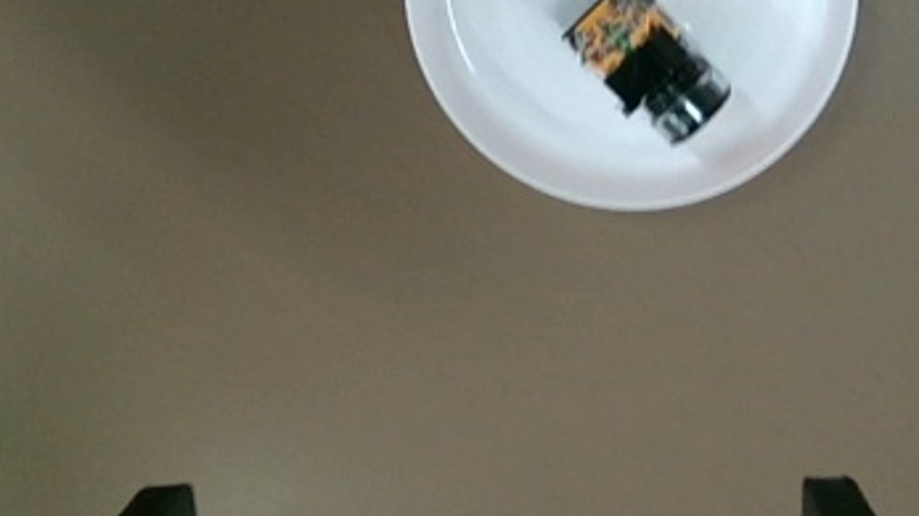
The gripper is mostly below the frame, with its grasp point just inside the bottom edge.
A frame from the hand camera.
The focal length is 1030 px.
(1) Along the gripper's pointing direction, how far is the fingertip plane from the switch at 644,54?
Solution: 10.1 in forward.
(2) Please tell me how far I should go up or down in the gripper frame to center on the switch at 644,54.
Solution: It's 2.3 in up in the gripper's frame.
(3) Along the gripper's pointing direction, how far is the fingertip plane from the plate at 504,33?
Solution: 11.4 in forward.
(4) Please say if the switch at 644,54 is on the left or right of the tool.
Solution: The answer is right.
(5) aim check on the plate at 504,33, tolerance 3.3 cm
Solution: No.
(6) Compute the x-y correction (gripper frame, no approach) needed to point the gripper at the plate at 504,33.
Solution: Shift 0.5 in left and 2.6 in up.
